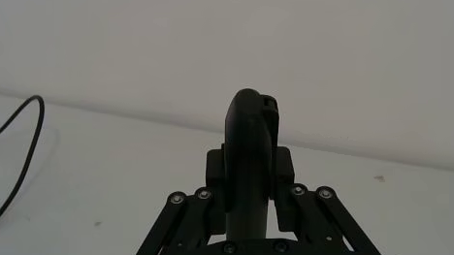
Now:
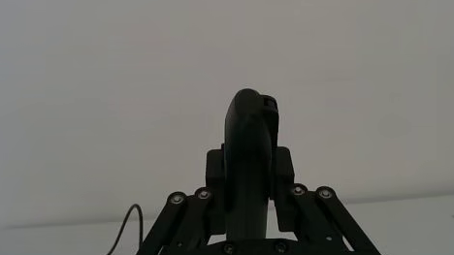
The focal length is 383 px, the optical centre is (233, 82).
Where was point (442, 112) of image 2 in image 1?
[403, 73]
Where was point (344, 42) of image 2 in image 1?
out of view
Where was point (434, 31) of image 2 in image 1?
out of view
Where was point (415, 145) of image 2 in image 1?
[363, 99]
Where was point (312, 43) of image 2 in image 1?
out of view
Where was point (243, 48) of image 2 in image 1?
out of view
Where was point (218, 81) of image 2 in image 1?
out of view
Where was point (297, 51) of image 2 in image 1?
out of view
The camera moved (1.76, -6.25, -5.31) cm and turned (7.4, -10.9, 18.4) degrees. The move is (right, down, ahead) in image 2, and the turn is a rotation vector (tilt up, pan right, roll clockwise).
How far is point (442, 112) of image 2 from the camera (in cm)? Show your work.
Match in image 1: (403, 73)
Lens distortion: small
With the camera's turn undone = (403, 73) rotated by (-7.4, 10.9, -18.4) degrees = (492, 52)
Parallax in y = 52 − 112 = -60 px
Pixels from centre = 52 − 82 = -30 px
Depth = (focal length × move down − pixels from centre × move ahead) ÷ parallax = (383 × (-6.25) − (-30) × (-5.31)) ÷ (-60) = (-2393.75 − 159.3) ÷ (-60) = -2553.05 ÷ (-60) = 42.6 cm
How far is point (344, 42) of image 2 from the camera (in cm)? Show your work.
Match in image 1: out of view, so can't triangulate
Depth by eye ≈ 41.9 cm
